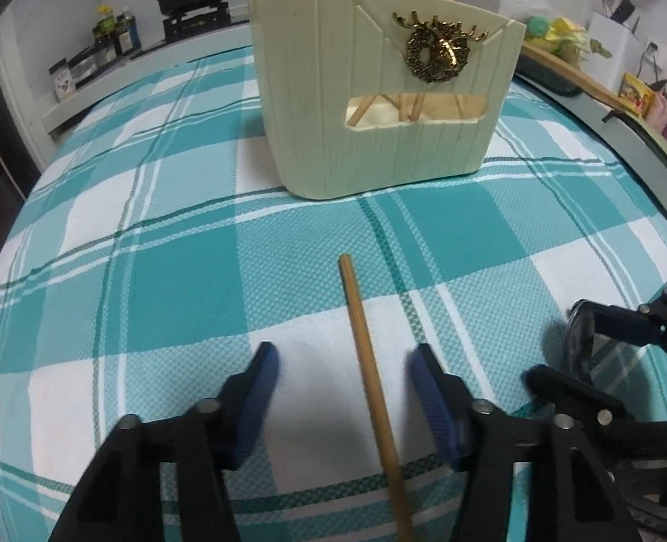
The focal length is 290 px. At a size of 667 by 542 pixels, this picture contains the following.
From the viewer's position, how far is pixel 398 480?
8.8cm

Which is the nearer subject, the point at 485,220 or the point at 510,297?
the point at 510,297

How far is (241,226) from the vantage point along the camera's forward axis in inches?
6.46

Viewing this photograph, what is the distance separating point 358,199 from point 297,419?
0.418ft

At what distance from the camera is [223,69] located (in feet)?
1.187

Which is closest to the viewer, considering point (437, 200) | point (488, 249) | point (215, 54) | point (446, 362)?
point (446, 362)

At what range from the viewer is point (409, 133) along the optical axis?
14.7 cm

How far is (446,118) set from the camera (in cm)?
14.4

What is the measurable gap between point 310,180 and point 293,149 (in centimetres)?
2.2

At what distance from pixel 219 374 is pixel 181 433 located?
0.054 meters

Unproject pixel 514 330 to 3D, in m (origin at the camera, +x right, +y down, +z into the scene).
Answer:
(0.092, 0.030, 0.124)

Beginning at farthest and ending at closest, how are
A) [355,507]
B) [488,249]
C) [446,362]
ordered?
[488,249] > [446,362] > [355,507]

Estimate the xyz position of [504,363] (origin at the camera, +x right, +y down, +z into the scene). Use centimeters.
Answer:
(8.1, 4.3, 11.5)

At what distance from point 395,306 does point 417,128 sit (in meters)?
0.100

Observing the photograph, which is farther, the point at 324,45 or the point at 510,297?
the point at 510,297

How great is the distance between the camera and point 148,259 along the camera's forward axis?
0.499 ft

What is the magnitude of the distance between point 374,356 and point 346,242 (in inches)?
2.50

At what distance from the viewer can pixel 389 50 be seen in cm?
10.2

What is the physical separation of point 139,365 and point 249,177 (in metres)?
0.140

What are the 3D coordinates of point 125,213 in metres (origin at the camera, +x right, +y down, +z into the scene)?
(-0.160, -0.045, 0.177)

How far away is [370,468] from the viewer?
0.093 m

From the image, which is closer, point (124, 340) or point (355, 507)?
point (355, 507)

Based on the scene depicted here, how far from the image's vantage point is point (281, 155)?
0.523 feet
